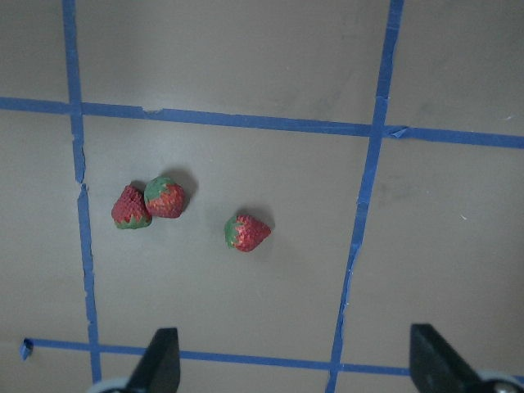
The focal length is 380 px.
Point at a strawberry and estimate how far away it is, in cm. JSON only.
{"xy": [246, 232], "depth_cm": 30.8}
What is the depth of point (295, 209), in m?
0.328
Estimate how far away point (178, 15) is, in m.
0.280
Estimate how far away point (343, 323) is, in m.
0.365
